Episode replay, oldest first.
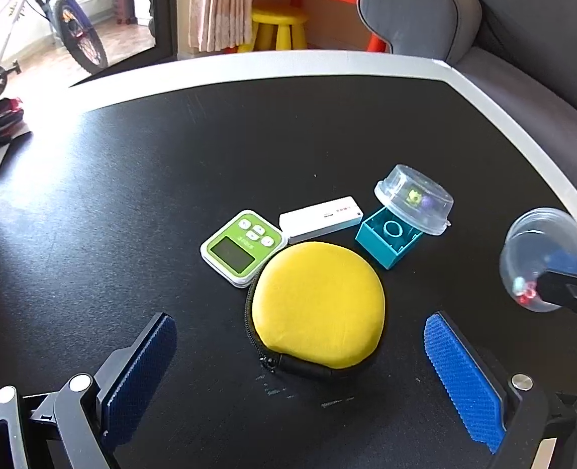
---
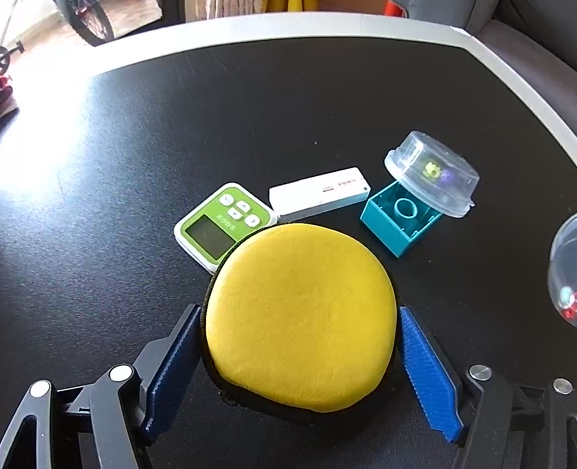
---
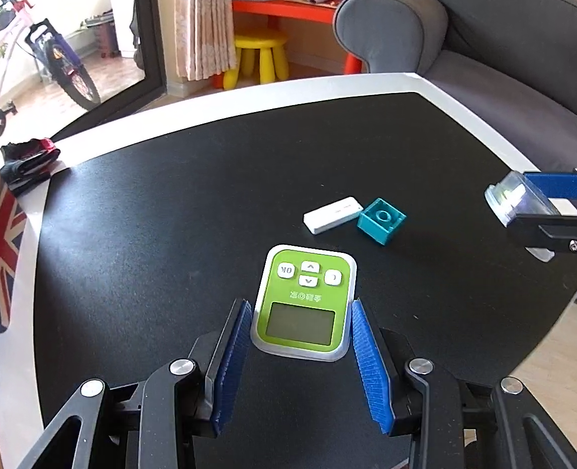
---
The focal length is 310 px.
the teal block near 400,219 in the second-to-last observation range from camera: 15.3 centimetres
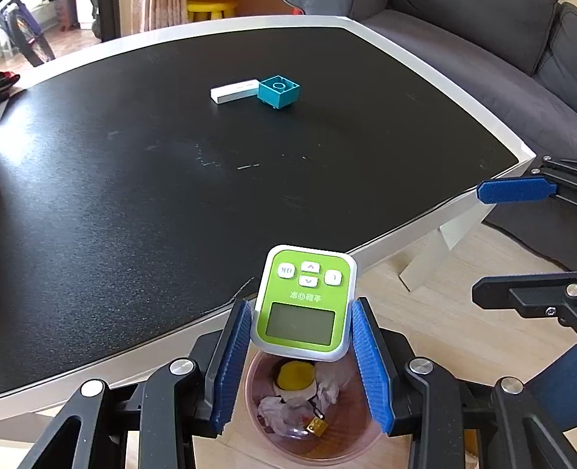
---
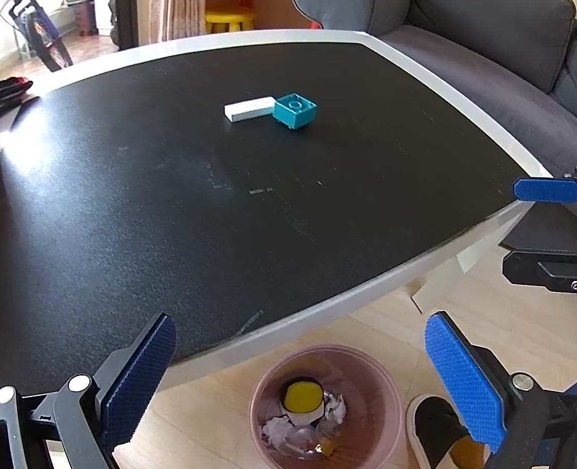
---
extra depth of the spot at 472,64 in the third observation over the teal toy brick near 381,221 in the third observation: 52.0 centimetres
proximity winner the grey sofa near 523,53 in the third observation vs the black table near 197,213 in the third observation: the black table
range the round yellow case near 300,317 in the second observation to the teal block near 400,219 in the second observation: 8.3 centimetres
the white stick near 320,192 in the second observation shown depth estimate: 17.0 centimetres
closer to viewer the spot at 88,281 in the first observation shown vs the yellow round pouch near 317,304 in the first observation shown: the yellow round pouch near 317,304 in the first observation shown
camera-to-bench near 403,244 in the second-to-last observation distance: 25.1 centimetres
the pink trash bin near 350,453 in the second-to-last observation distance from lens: 32.5 centimetres
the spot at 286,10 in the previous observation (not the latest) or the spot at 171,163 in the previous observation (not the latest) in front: the spot at 171,163 in the previous observation (not the latest)
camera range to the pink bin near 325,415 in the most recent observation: 51.7 centimetres
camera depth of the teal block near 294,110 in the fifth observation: 29.2 centimetres
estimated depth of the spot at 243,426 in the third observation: 18.1 centimetres
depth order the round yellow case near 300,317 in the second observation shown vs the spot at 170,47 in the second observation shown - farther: the spot at 170,47 in the second observation shown
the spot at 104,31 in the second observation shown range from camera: 109.3 centimetres
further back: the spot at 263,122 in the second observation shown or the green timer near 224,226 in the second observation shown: the spot at 263,122 in the second observation shown
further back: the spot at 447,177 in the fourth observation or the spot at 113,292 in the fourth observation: the spot at 447,177 in the fourth observation
